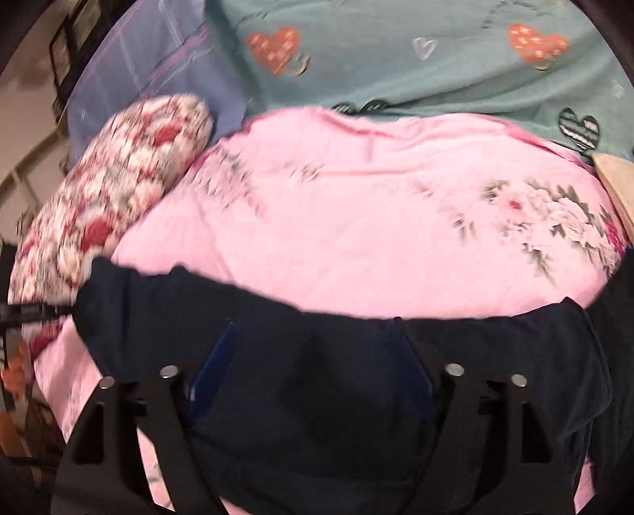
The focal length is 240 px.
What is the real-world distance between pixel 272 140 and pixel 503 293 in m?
0.504

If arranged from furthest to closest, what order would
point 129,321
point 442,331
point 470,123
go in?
1. point 470,123
2. point 129,321
3. point 442,331

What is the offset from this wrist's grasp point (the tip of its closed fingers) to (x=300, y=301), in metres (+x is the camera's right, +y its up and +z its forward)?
(-0.015, -0.005, 0.107)

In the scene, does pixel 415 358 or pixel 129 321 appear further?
pixel 129 321

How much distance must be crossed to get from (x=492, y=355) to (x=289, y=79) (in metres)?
0.657

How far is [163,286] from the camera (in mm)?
243

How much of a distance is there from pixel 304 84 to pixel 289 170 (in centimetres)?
29.6

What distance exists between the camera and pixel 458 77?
318mm

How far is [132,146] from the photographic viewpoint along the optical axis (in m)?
0.418

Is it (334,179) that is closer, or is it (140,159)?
(334,179)

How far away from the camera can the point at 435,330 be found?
16.5cm

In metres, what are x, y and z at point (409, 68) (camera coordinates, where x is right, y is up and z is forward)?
(0.195, 0.389, 0.359)

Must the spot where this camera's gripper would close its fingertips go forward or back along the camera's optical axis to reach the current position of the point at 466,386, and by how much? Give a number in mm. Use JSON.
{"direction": "back", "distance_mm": 67}

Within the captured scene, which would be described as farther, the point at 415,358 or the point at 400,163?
the point at 400,163

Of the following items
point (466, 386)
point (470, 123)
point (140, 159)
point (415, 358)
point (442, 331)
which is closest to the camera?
point (466, 386)

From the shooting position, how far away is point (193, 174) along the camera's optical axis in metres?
0.489

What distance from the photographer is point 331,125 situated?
454mm

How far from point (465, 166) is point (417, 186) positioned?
0.344 ft

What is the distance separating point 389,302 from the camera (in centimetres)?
21.4

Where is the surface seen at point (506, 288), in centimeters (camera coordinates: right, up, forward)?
(19.3, -3.0, 18.9)

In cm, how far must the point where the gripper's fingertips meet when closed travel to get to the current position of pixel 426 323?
10.2

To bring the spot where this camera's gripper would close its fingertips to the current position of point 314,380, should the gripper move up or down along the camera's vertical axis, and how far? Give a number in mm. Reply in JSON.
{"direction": "down", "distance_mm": 45}

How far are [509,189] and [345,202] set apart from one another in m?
0.254

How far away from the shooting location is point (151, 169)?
1.412 ft

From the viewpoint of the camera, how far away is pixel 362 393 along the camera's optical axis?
136 millimetres

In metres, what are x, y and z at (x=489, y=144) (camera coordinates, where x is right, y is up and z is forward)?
(0.318, 0.207, 0.324)

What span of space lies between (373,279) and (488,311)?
12.1 cm
